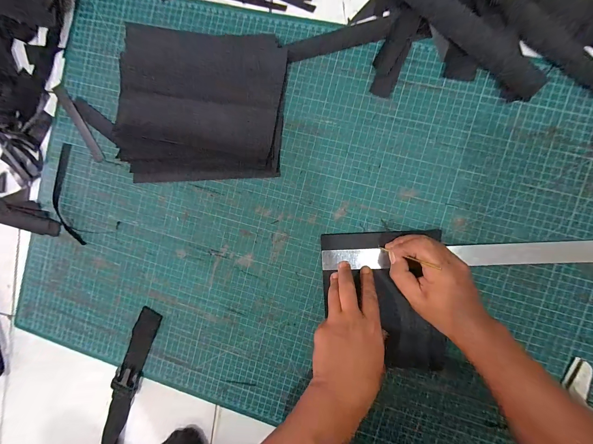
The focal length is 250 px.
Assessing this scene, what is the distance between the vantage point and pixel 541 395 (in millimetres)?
243

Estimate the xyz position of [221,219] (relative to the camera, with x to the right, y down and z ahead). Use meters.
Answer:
(-0.116, -0.003, 0.390)

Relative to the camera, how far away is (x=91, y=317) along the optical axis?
43.1 centimetres

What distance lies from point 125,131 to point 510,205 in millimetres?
573

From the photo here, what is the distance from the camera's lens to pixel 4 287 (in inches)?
17.53

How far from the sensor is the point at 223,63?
381 millimetres

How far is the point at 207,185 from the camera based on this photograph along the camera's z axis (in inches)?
15.42

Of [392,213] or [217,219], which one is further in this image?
[217,219]

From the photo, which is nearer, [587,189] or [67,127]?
[587,189]

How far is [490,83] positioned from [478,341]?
0.32 m

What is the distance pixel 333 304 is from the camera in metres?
0.31

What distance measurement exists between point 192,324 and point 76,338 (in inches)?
8.76

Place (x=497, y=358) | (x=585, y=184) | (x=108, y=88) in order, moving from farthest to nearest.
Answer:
1. (x=108, y=88)
2. (x=585, y=184)
3. (x=497, y=358)

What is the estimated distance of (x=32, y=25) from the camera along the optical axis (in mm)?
421

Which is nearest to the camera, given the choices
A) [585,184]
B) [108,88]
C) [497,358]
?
[497,358]

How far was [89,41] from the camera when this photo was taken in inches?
16.31

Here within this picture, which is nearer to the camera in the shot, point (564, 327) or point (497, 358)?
point (497, 358)

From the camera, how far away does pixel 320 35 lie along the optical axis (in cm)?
36.2

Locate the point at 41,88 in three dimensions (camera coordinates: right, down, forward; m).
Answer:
(-0.431, -0.226, 0.427)

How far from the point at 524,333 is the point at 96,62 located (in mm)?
765

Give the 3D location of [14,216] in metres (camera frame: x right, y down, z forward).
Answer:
(-0.487, -0.009, 0.436)

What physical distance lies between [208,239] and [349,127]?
0.27m

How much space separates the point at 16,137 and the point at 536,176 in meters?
0.80
